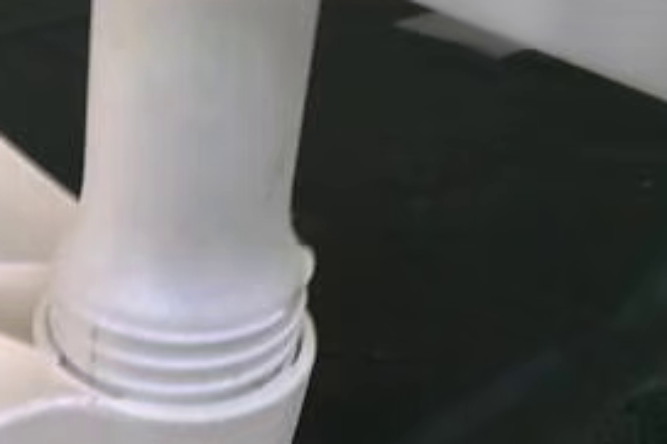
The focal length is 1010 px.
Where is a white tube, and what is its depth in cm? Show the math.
Position in the image: (177, 300)
Endpoints: (91, 65), (304, 84)
Size in pixels = √((304 − 91)² + (84 − 65)²) = 214 px
Physical size ≈ 3.7 cm
Distance from the camera = focal length × physical size ÷ size in pixels = 1010 × 3.7 ÷ 214 = 17.5 cm
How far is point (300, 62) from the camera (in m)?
0.17
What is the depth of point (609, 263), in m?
0.34
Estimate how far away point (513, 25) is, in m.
0.55
